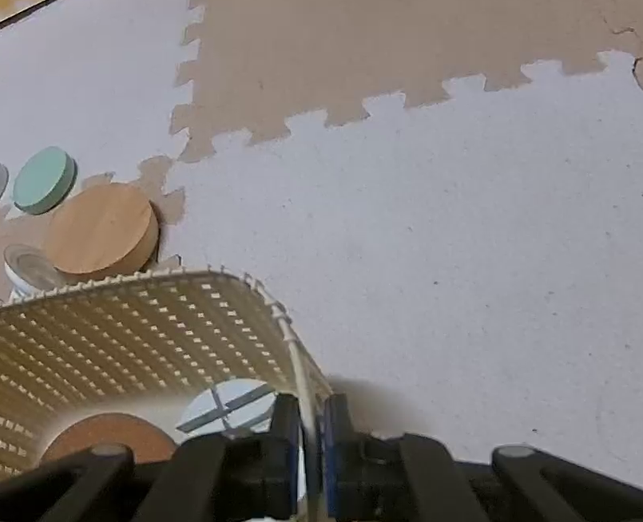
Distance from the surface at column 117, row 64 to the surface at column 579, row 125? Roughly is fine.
about 35 centimetres
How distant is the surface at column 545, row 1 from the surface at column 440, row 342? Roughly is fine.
about 24 centimetres
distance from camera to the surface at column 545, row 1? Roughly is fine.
about 34 centimetres
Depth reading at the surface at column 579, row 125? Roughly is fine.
about 29 centimetres
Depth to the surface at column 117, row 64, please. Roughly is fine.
about 44 centimetres
